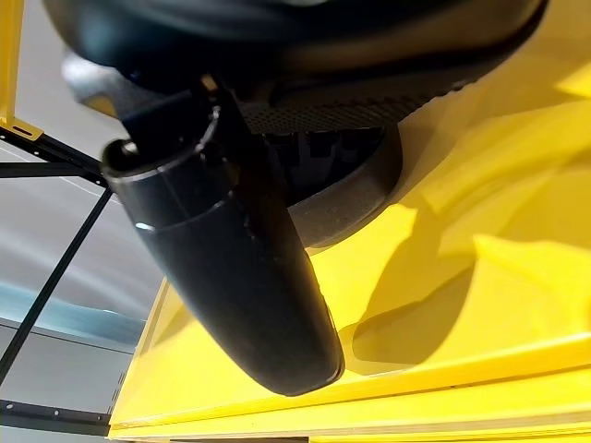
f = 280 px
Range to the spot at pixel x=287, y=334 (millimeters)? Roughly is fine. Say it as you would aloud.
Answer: seventy millimetres
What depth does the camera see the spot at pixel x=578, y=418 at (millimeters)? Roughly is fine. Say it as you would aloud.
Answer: seventy-two millimetres
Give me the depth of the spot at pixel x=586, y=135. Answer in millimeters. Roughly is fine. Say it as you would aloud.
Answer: ninety-three millimetres
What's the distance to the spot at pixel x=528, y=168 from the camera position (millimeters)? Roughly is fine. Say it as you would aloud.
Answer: one hundred three millimetres
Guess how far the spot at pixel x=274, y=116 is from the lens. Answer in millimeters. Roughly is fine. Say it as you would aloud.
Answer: sixty-eight millimetres
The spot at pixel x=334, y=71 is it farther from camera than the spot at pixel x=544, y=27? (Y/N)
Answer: N
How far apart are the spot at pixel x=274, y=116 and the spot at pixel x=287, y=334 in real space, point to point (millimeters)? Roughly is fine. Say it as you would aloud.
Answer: fifty-four millimetres
